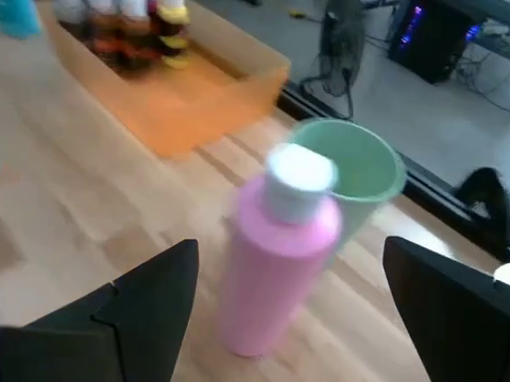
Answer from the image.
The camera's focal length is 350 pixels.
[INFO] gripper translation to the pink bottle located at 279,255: left: 5 millimeters, then down: 19 millimeters, then forward: 28 millimeters
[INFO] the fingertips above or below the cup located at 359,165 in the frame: below
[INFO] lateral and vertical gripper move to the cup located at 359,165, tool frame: right: 63 millimeters, then down: 20 millimeters
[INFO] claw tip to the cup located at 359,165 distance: 176 millimeters
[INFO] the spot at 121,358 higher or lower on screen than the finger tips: lower
